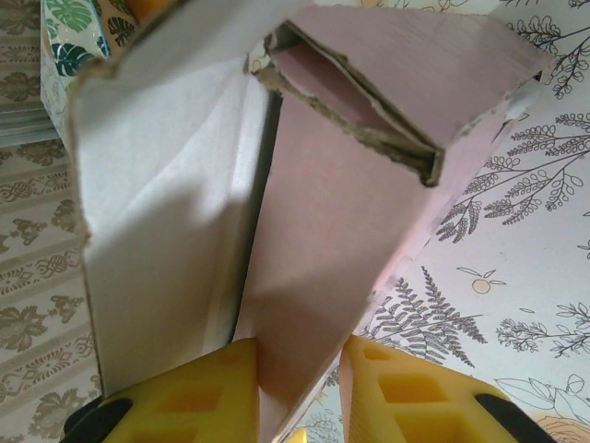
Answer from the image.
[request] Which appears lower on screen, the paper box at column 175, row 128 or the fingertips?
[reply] The fingertips.
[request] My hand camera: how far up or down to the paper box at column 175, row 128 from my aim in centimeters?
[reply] 6.1 centimetres up.
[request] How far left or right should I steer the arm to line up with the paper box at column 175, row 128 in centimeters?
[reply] 2.0 centimetres to the left.
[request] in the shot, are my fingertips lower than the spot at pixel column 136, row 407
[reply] No.
